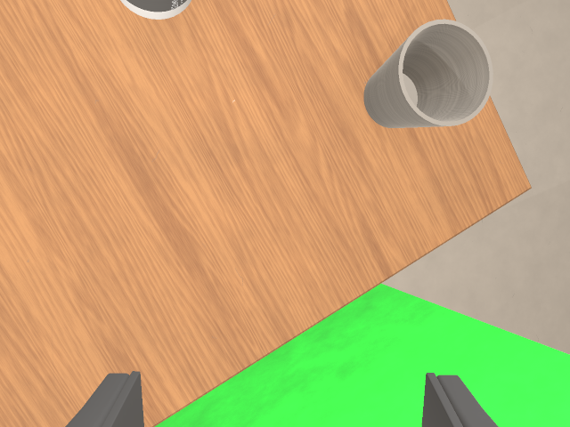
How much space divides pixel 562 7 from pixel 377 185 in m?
1.221

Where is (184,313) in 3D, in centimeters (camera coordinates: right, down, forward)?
(-7.7, 7.7, 37.3)

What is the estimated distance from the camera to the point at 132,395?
0.366 ft

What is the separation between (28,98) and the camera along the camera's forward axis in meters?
0.343

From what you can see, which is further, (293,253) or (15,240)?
(293,253)

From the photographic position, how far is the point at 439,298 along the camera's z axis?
122.7cm

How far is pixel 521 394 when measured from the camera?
20.71 inches

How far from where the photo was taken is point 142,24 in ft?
1.183

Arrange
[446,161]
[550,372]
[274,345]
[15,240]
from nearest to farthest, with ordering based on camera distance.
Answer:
[15,240] → [274,345] → [446,161] → [550,372]

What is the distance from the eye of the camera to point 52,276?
1.148ft

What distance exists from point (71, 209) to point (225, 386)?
26.18 inches

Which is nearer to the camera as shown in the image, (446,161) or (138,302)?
(138,302)

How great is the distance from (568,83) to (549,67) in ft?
0.242

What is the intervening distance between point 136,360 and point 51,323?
0.067m

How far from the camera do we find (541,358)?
1.849 ft

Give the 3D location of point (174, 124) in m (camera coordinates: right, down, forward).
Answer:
(-0.083, -0.067, 0.368)

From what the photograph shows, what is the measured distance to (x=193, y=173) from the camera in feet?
1.220
